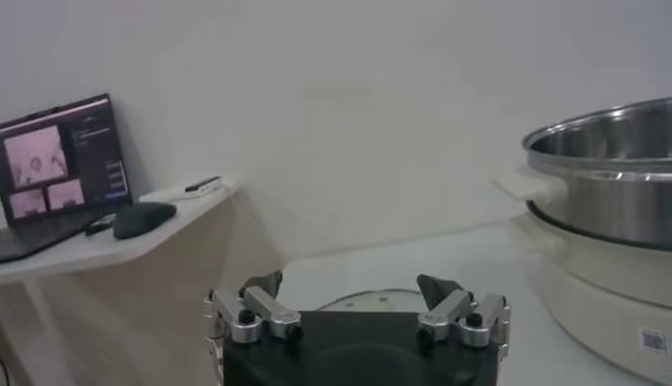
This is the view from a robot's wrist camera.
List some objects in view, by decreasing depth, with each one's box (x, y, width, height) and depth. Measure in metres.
- laptop: [0, 94, 132, 168], 0.808 m
- black computer mouse: [113, 202, 63, 37], 0.509 m
- white electric steamer pot: [495, 99, 177, 285], 0.284 m

